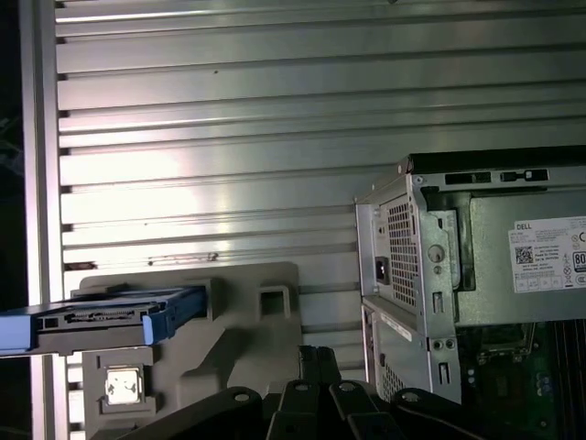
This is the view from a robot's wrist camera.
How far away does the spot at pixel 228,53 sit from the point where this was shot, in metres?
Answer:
Approximately 0.380 m.
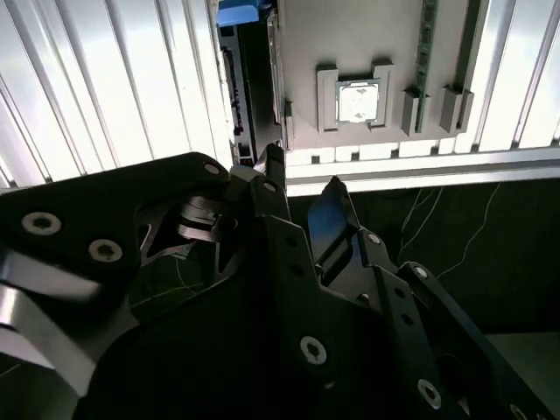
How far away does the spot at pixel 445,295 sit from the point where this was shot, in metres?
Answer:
Approximately 0.112 m.
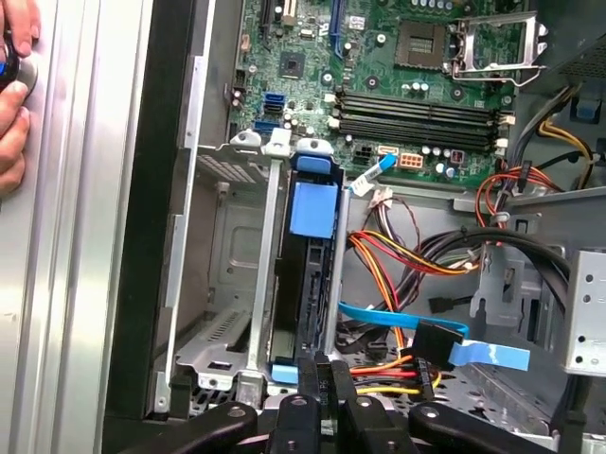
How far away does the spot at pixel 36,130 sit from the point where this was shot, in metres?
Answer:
Approximately 0.349 m.
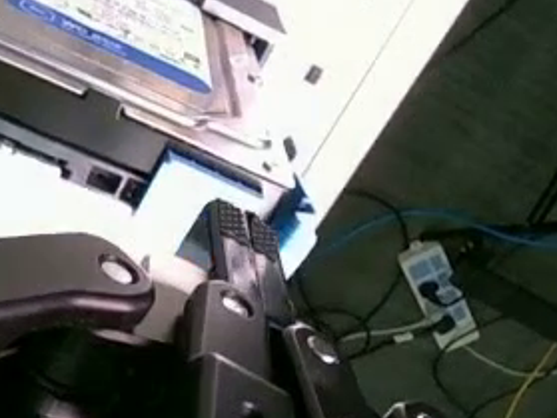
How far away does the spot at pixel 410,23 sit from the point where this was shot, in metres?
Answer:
Approximately 0.345 m.
